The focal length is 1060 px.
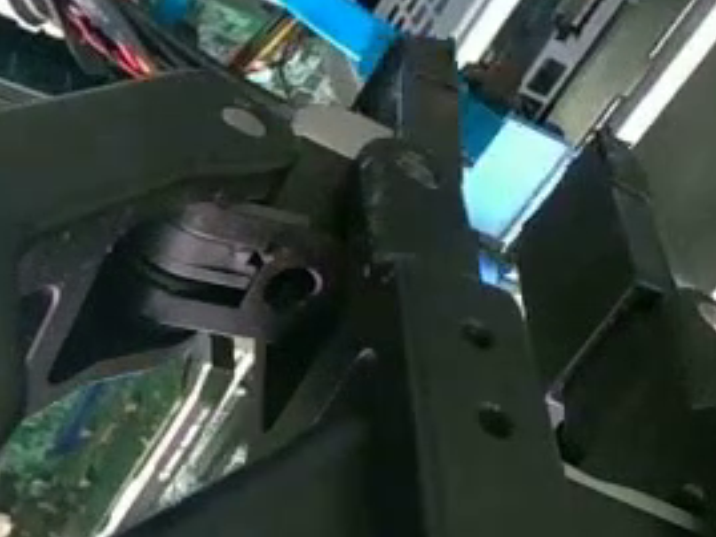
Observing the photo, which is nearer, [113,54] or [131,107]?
[131,107]

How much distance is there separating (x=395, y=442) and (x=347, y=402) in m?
0.015

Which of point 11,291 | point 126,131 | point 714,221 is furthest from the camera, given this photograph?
point 714,221

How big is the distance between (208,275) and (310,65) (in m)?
0.188

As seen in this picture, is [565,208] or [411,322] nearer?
[411,322]

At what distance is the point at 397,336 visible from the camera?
8.7 cm

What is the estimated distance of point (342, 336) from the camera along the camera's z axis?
10.6cm

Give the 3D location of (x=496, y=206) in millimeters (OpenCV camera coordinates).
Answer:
(29, -13, 218)

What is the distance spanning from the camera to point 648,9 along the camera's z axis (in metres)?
0.200

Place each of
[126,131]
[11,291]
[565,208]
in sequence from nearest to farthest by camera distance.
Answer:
[11,291]
[126,131]
[565,208]

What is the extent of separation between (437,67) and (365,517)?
0.269 ft

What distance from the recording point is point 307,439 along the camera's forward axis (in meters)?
0.083

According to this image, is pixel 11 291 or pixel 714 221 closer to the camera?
pixel 11 291

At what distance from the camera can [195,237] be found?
0.108m

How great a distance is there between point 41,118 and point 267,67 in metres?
0.199

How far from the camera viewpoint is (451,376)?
8.3cm

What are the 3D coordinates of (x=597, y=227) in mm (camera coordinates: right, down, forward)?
(31, -5, 137)

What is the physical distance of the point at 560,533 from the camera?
7.3 cm

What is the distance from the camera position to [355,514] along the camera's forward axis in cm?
7.7

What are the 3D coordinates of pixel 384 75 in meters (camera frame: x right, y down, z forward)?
(0.004, -0.028, 0.151)

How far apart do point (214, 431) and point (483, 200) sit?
0.572 ft

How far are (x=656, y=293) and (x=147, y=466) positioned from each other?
10.40 inches

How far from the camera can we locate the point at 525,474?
77 millimetres
